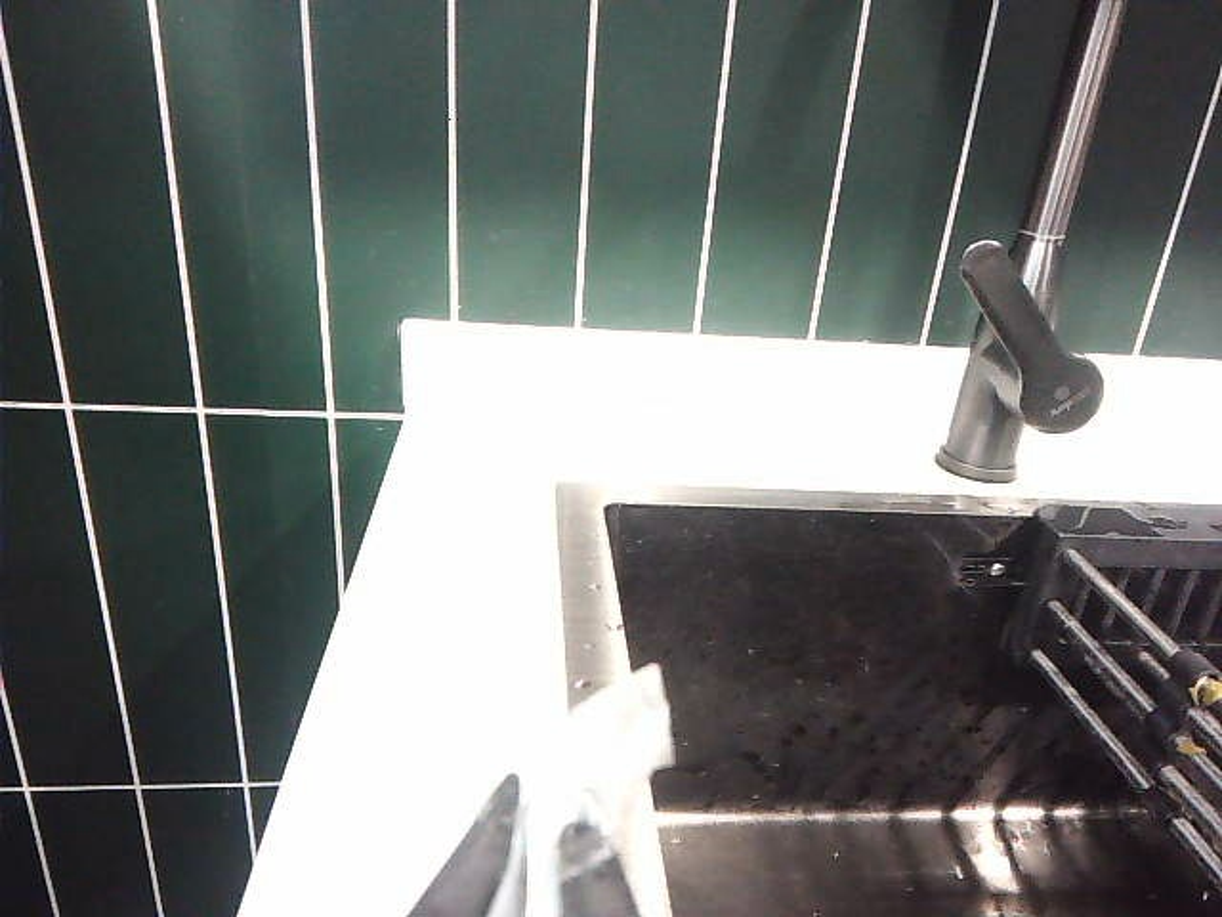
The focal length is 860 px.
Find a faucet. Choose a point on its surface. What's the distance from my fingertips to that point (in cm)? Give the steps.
Where the fingertips would meet: pixel (542, 808), depth ≈ 9.5 cm
Faucet: pixel (1020, 377), depth ≈ 43.5 cm
Ahead = object depth - fingertip depth = 43.5 - 9.5 = 34.0 cm
Right of the fingertips ≈ 20.6 cm
Down from the fingertips ≈ -8.0 cm
Total distance = sqrt(ahead^2 + right^2 + down^2) = sqrt(34.0^2 + 20.6^2 + (-8.0)^2) = 40.6 cm
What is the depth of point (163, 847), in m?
0.66
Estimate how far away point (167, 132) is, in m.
0.48
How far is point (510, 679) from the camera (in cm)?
30.7
